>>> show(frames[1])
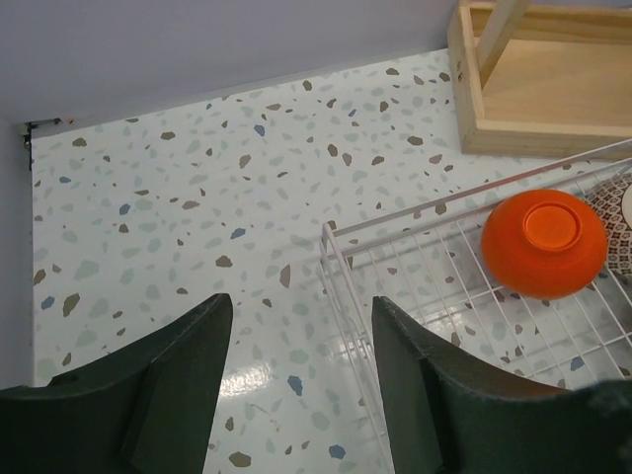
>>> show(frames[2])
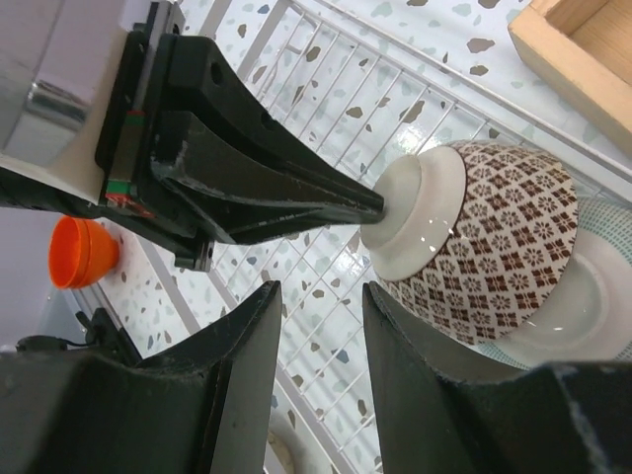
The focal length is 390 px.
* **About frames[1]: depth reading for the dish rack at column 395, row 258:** 0.449 m
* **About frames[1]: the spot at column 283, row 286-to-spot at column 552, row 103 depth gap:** 0.111 m
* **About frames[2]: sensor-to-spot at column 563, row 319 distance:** 0.167 m
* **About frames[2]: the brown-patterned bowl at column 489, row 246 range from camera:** 0.166 m
